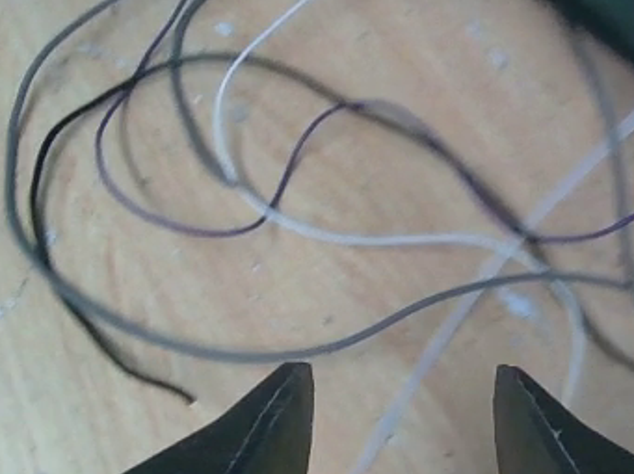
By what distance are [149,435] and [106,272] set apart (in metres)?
0.06

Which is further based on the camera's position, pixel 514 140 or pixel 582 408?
pixel 514 140

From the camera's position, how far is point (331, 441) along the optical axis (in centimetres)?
23.9

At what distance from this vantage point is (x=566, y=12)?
20.0cm

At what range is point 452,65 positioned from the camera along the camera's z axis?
299 mm

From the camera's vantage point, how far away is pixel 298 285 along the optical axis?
0.26 m

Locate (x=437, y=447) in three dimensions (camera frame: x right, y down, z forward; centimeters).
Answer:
(4.0, 7.0, 23.6)

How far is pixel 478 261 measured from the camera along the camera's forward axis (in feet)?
0.86

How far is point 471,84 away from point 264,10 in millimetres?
89

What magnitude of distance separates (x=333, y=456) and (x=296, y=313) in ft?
0.17

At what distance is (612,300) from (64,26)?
0.24m

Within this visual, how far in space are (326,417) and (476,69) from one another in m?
0.15

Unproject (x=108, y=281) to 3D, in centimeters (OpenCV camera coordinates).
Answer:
(-7.1, 1.6, 26.4)

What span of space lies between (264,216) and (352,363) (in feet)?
0.21

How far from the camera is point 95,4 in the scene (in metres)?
0.31

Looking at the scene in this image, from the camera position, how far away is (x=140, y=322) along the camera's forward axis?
0.26 metres

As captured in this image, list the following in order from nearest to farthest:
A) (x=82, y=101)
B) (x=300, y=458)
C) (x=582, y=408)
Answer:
(x=300, y=458)
(x=582, y=408)
(x=82, y=101)

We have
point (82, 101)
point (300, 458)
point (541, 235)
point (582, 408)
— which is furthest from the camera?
point (82, 101)

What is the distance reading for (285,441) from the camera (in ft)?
0.37

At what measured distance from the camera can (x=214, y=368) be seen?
0.25 metres

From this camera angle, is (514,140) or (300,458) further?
(514,140)

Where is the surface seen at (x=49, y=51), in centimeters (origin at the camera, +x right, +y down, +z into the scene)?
(-10.1, -7.1, 30.4)

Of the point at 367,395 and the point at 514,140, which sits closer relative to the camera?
the point at 367,395
